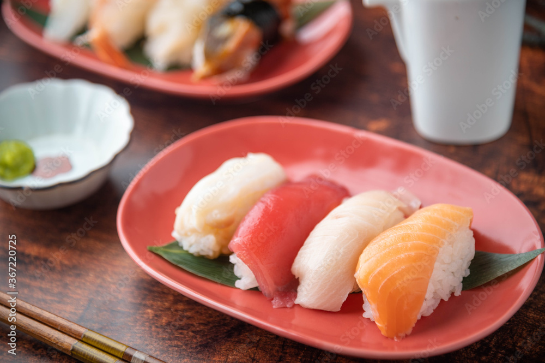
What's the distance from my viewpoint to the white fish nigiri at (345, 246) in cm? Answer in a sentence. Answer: It's about 29.3 cm away.
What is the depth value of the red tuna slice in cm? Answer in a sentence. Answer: I'd say 30.5 cm.
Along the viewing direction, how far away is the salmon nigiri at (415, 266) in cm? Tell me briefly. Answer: Around 27.5 cm.
